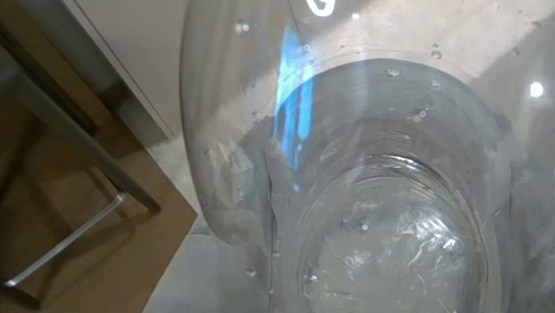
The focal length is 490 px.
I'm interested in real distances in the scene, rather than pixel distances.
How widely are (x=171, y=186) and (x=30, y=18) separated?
1.939 feet

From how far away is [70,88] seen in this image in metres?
1.57

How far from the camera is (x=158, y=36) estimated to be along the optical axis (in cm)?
134.1

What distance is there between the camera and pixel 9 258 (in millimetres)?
1512

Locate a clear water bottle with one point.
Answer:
[392,130]

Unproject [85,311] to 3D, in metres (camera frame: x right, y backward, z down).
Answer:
(-0.499, -1.326, 0.404)

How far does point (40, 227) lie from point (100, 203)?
7.60 inches

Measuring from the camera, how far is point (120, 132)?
5.474 ft

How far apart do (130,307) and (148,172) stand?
41.8 centimetres

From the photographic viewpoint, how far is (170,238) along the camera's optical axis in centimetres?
137.8

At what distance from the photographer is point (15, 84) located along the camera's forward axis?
99.8 cm

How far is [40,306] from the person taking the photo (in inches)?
54.16

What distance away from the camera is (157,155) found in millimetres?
1568

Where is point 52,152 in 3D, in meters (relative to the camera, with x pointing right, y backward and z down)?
(-0.750, -1.715, -0.014)

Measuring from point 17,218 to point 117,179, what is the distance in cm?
52.2
